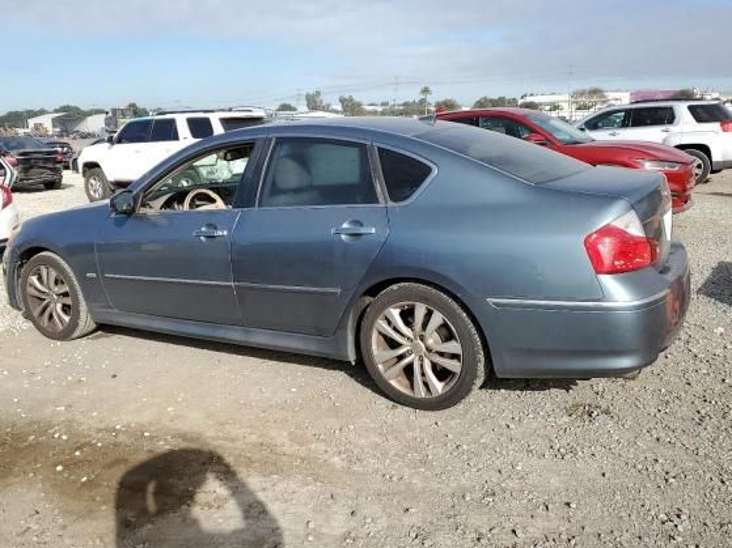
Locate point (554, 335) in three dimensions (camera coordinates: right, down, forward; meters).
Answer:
(0.94, 0.31, 3.49)

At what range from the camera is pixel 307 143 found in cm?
427

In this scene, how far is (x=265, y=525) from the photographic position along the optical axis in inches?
117

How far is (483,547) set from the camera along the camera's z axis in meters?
2.77

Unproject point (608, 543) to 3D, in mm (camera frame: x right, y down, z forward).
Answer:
(948, 1055, 2756)

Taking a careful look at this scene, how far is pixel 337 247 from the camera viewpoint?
3934 millimetres

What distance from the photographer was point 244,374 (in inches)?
180

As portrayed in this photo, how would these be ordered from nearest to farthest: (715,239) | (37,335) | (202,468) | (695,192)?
1. (202,468)
2. (37,335)
3. (715,239)
4. (695,192)

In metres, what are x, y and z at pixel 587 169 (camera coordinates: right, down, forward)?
(1.38, -0.65, 4.36)

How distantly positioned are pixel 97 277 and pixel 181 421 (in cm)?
159

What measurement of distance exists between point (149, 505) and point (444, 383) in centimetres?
164

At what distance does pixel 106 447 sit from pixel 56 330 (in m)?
1.98

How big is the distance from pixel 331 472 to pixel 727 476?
5.92 feet

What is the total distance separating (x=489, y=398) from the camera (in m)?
4.09

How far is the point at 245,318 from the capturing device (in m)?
4.38

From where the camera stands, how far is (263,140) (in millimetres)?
4400

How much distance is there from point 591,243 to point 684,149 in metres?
11.6

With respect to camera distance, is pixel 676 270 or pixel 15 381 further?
pixel 15 381

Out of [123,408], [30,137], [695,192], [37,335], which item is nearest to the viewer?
[123,408]

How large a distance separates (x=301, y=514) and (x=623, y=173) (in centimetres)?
276

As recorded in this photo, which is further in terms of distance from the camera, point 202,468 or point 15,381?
point 15,381

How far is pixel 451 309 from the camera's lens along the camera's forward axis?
369 centimetres
